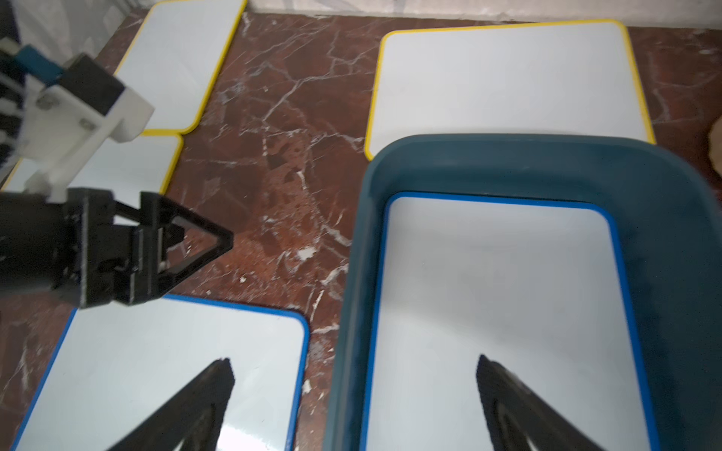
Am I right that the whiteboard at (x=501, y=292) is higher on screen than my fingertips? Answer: Yes.
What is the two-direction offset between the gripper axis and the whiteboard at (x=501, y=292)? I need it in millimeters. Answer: Shift 131 millimeters right and 62 millimeters down.
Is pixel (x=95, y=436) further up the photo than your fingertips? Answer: No.
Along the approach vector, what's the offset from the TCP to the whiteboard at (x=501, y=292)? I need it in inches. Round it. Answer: Close to 5 inches.
